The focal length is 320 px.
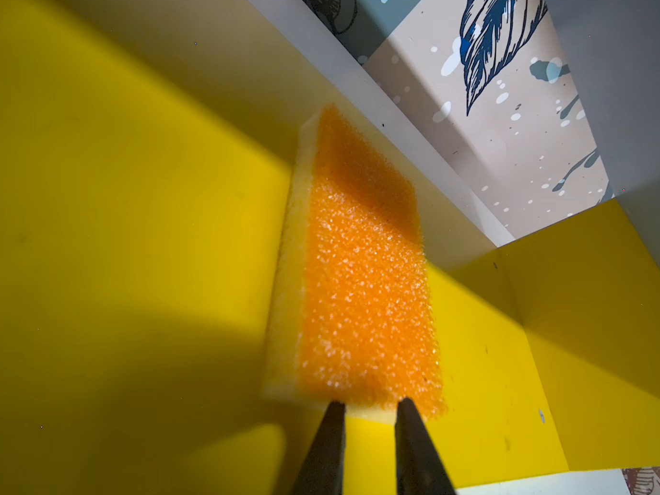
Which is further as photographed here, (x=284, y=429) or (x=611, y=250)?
(x=611, y=250)

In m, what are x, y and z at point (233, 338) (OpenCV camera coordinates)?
(-0.026, 0.024, 0.097)

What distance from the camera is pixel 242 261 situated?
108 millimetres

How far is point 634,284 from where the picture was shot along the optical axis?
24.5 cm

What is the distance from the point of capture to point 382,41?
312 millimetres

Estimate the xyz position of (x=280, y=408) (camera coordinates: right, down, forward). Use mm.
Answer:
(-13, 43, 99)

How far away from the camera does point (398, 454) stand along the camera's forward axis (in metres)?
0.09

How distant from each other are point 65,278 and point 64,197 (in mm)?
18

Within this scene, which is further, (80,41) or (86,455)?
(80,41)

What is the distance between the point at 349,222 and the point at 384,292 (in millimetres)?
27

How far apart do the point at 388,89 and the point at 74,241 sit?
0.34 m

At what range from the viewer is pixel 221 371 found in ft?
0.30

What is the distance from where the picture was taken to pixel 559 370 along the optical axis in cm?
27.4

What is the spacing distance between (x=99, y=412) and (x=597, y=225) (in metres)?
0.37

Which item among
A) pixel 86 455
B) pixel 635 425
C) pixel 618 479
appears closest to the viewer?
pixel 86 455

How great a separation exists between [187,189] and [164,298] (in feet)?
0.11

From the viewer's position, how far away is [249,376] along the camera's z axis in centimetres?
9.6

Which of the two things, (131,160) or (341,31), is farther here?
(341,31)

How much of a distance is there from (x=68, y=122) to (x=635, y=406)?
362 millimetres

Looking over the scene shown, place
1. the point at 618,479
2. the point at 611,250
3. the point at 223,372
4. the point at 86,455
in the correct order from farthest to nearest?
1. the point at 618,479
2. the point at 611,250
3. the point at 223,372
4. the point at 86,455

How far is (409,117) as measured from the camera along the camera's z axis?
0.38 m

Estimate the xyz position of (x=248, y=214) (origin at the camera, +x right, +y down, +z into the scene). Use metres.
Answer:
(-0.027, -0.011, 0.116)

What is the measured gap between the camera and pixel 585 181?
47.0 centimetres
